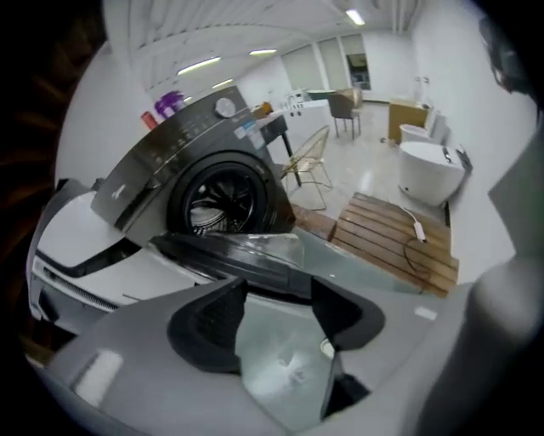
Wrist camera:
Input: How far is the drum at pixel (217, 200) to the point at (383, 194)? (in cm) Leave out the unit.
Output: 157.0
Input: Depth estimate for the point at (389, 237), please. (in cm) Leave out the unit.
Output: 70.8
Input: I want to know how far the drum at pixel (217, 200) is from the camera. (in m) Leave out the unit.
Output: 0.865
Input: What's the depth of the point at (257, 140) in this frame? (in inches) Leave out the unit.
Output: 17.4
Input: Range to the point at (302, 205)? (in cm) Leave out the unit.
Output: 137.5
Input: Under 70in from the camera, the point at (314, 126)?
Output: No
